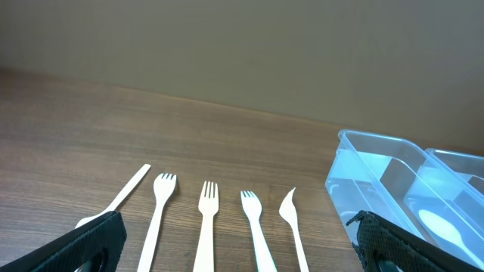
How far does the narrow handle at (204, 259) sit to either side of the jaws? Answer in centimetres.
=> left: 3.9
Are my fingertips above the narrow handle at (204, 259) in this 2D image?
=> yes
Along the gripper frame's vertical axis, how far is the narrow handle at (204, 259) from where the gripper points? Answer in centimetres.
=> down: 15.8
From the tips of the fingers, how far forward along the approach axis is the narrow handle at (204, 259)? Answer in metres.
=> 0.104
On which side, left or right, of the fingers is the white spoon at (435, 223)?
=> right
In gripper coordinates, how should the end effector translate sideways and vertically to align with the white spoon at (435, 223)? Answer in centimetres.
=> right: 27.8, then down: 19.3
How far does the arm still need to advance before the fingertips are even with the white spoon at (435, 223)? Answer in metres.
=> 0.189
